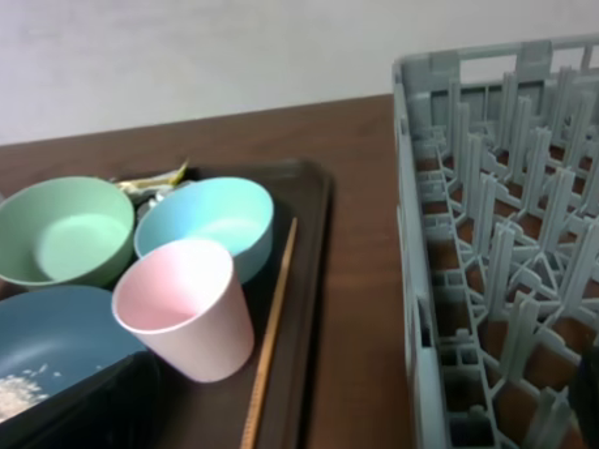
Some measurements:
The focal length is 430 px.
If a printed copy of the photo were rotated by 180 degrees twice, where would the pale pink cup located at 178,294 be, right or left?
left
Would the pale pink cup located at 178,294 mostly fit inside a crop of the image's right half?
no
